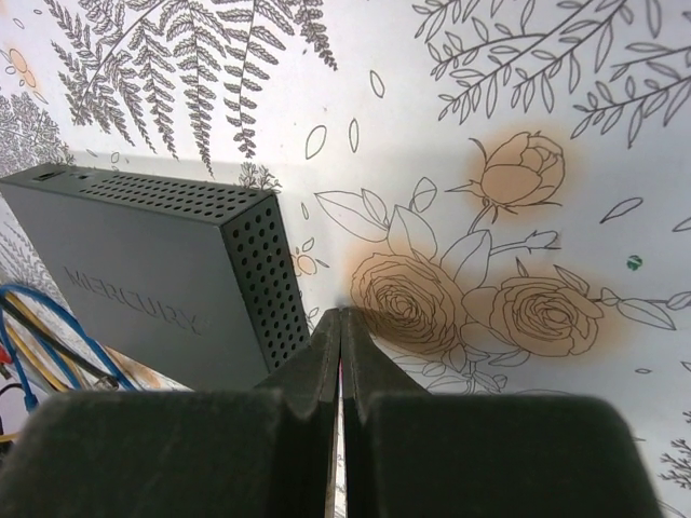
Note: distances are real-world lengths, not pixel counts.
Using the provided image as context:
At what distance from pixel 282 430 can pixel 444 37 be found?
0.085 meters

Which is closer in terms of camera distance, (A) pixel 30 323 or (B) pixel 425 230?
(B) pixel 425 230

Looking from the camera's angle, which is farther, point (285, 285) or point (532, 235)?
point (285, 285)

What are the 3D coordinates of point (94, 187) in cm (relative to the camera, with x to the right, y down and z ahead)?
(-10.1, -3.1, 16.9)

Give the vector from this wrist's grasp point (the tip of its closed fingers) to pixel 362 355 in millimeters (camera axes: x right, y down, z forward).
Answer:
(5, 2, -49)

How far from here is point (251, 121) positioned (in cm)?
12.9

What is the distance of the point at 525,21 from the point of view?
7.9cm

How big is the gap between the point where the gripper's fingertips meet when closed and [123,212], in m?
0.086

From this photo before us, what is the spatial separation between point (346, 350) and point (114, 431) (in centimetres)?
7.6

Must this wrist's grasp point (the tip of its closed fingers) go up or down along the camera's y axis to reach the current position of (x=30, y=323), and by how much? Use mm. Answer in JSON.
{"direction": "down", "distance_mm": 37}

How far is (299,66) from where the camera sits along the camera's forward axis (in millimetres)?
110

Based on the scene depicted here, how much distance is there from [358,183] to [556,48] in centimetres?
5.7

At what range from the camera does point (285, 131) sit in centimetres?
12.4

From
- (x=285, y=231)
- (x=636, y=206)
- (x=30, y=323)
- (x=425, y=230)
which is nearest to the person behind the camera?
(x=636, y=206)

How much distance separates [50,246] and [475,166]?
20.6 centimetres

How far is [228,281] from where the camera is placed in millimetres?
135

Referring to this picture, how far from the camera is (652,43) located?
72 millimetres

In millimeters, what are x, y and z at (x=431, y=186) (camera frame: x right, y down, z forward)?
(22, -20, 108)

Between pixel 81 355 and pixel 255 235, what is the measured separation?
0.345 metres

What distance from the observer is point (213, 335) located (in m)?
0.161

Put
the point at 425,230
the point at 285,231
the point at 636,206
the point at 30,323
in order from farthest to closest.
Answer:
1. the point at 30,323
2. the point at 285,231
3. the point at 425,230
4. the point at 636,206

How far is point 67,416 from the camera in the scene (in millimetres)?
33

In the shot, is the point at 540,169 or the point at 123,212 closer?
the point at 540,169

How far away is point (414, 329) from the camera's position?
138mm

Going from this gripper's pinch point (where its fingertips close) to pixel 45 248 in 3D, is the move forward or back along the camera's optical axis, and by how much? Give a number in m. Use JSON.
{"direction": "forward", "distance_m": 0.061}

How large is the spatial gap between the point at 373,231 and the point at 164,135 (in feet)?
0.289

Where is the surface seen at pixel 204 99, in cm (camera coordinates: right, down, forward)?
(-4.5, -5.2, 13.4)
